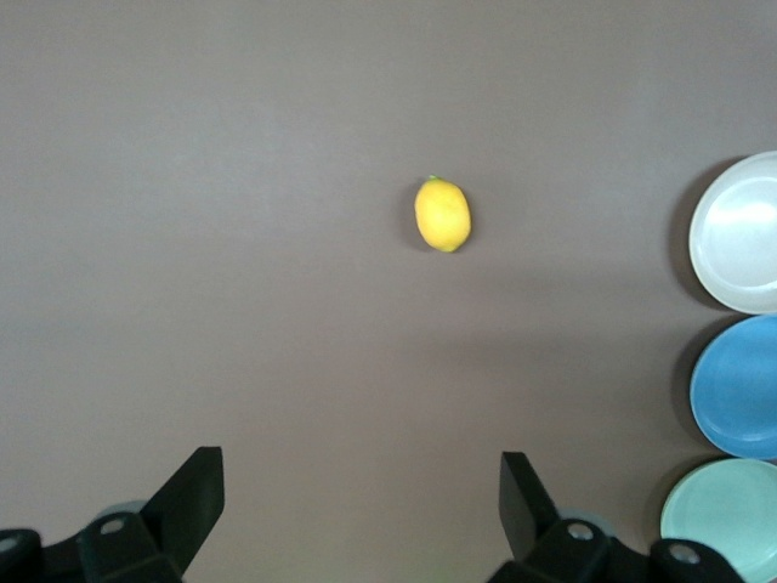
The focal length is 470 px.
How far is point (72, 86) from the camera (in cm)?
58.6
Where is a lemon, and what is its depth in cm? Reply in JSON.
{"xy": [443, 219], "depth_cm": 54.7}
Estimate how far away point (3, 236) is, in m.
0.616
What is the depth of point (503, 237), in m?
0.607
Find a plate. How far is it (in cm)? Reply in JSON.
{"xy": [732, 239], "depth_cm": 59.0}
